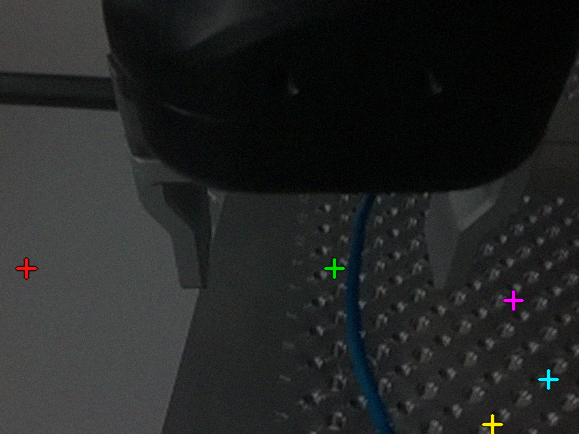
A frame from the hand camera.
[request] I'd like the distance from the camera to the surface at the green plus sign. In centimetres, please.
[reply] Approximately 35.0 cm.
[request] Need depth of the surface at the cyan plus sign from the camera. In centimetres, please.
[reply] Approximately 29.3 cm.
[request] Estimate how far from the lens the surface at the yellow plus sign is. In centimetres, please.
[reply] Approximately 27.4 cm.
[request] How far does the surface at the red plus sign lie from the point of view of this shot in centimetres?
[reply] Approximately 133.0 cm.
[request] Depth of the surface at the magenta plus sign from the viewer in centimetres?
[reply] Approximately 33.2 cm.
